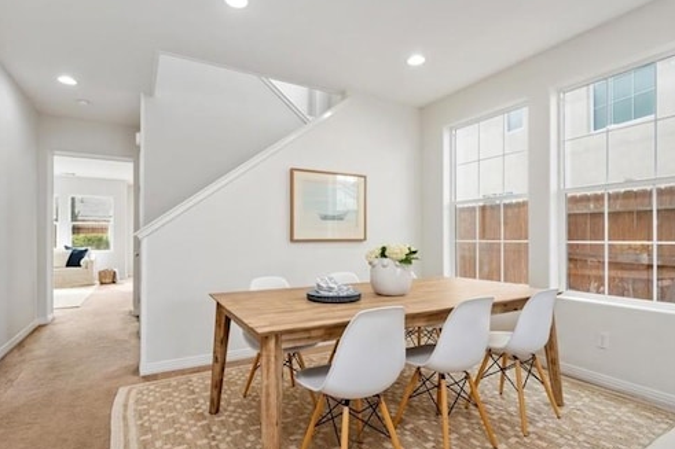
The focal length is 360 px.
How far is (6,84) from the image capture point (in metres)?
3.39

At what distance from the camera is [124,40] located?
2907 mm

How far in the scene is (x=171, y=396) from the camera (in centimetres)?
248

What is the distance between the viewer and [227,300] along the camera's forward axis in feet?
6.99

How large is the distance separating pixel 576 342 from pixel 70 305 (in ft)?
22.2

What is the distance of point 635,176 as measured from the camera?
274 cm

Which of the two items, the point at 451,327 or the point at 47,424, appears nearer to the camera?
the point at 451,327

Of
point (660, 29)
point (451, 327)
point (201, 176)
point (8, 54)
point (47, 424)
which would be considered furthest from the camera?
point (201, 176)

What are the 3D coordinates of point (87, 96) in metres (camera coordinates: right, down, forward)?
(-2.81, -1.43, 4.05)

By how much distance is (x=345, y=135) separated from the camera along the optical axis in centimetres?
405

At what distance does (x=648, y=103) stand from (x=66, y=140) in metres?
6.11

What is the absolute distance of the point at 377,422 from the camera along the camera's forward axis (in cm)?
217

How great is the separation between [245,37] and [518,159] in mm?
2694

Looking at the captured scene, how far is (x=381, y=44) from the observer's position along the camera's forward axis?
311 centimetres

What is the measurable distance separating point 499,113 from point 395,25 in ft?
5.11

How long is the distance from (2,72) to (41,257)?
2.24 meters

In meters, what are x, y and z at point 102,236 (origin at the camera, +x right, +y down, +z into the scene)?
(-6.14, 0.34, 9.32)

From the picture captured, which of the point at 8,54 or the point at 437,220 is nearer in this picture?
the point at 8,54

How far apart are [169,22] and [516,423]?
355cm

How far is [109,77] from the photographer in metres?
3.56

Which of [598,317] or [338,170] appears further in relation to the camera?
[338,170]

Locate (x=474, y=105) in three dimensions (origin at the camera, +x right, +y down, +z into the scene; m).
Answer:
(1.43, -1.24, 3.89)

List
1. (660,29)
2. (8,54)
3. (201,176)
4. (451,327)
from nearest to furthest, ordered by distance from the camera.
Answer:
(451,327) < (660,29) < (8,54) < (201,176)
